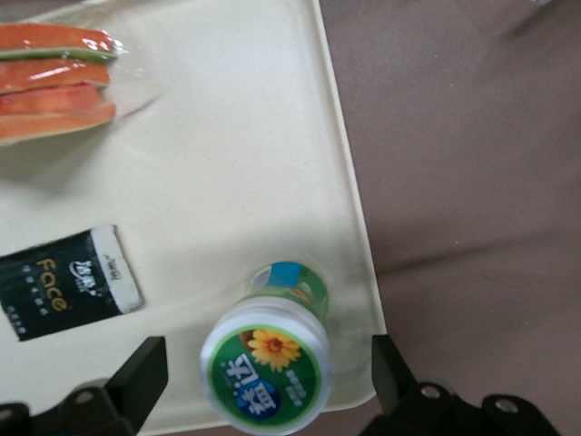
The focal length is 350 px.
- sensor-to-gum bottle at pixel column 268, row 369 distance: 5.4 inches
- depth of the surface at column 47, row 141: 8.5 inches
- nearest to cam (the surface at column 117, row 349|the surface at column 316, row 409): the surface at column 316, row 409
